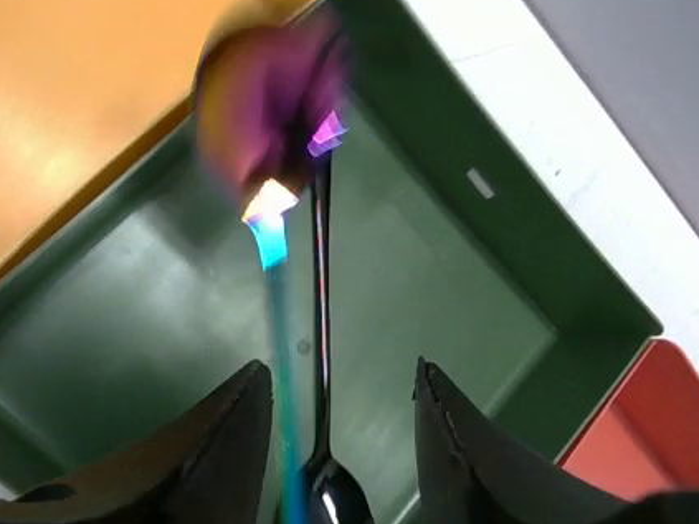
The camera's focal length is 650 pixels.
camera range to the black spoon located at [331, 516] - 25.1 centimetres
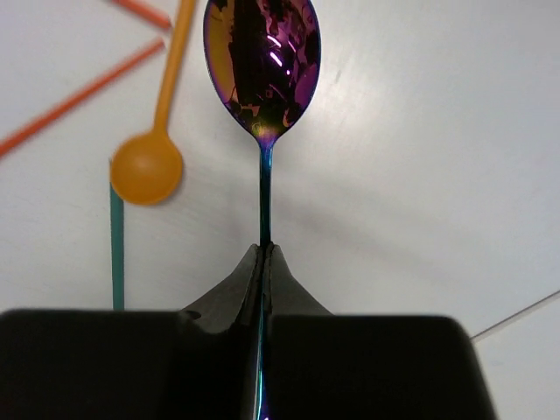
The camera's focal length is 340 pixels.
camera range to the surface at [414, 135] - 21.5 centimetres
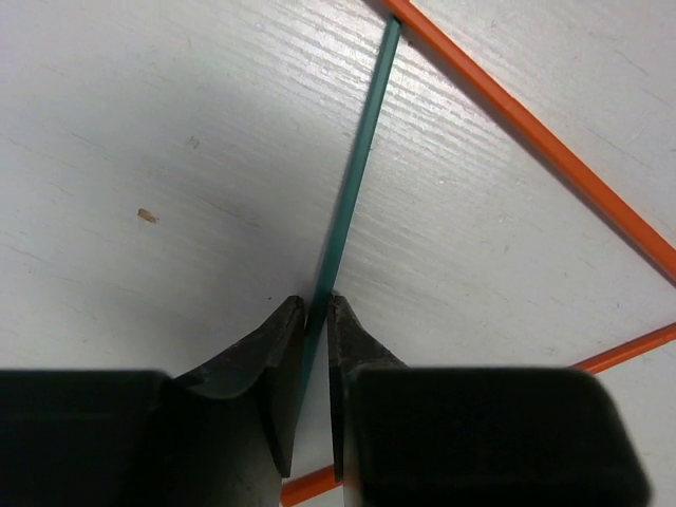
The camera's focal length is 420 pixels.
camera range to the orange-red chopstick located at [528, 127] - 13.2 centimetres
